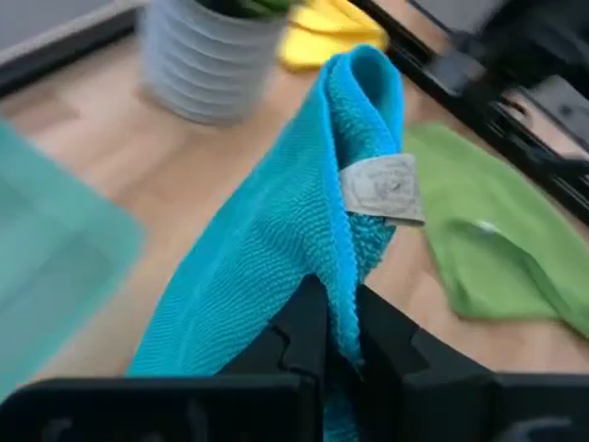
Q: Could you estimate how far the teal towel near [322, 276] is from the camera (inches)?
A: 3.8 inches
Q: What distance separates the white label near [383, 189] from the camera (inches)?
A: 4.2 inches
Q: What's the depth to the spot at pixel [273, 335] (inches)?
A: 2.8 inches
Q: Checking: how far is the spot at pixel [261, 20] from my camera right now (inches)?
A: 12.6 inches
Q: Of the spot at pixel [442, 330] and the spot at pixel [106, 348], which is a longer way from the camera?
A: The spot at pixel [442, 330]
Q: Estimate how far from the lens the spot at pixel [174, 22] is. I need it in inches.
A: 12.7 inches
